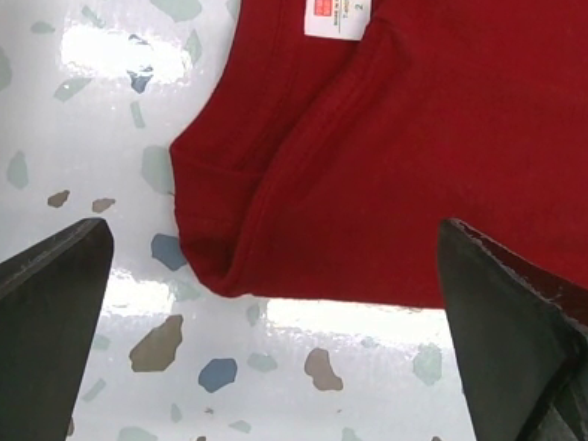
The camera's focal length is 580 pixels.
Q1. If this photo were printed on thin paper and viewed from the printed side, on which side would the red cloth located at x=554, y=84 be: left or right?
A1. right

Q2. To slide the red cloth located at x=554, y=84 to the nearest side edge of the photo, which way should it move, right or left?
A2. right

